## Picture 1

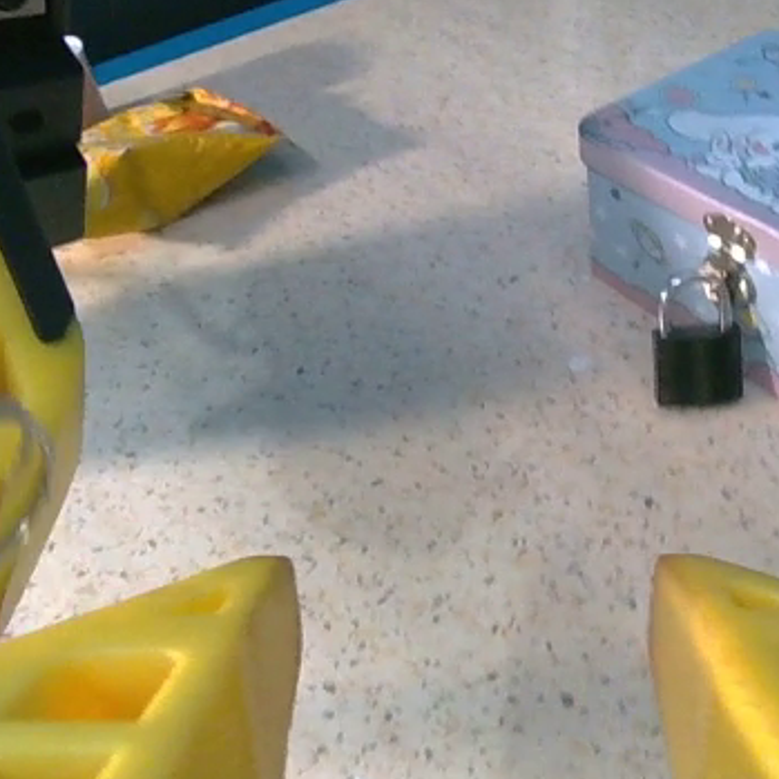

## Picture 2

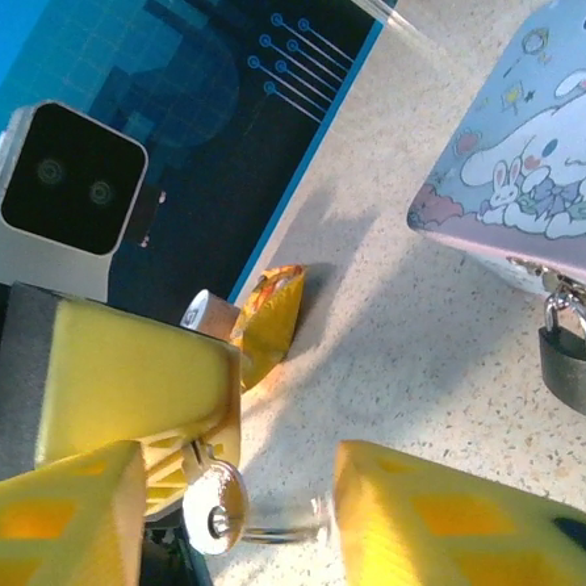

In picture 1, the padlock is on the right.
